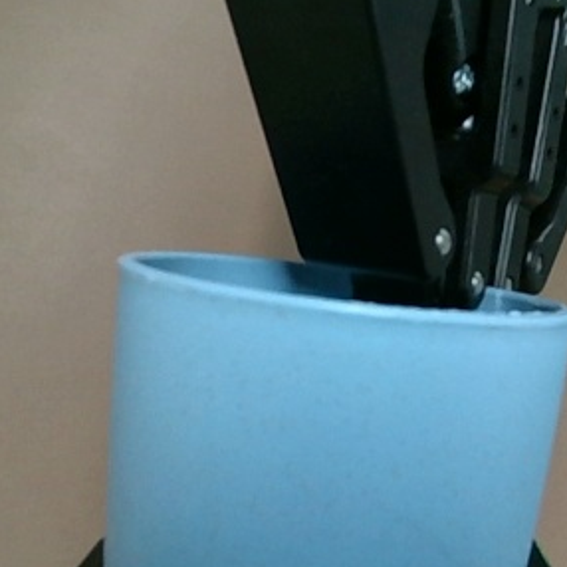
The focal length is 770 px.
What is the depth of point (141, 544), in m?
0.115
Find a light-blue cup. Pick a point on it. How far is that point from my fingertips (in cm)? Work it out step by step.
Where the fingertips would meet: at (318, 566), depth: about 16.4 cm
Light-blue cup: at (332, 456), depth: about 10.3 cm
Forward = object depth - fingertip depth = 10.3 - 16.4 = -6.1 cm
Right of the fingertips: about 0.6 cm
Down from the fingertips: about -3.8 cm
Straight-line distance = sqrt(forward^2 + right^2 + down^2) = sqrt((-6.1)^2 + 0.6^2 + (-3.8)^2) = 7.2 cm
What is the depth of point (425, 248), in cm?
16.7
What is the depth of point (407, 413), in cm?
10.3
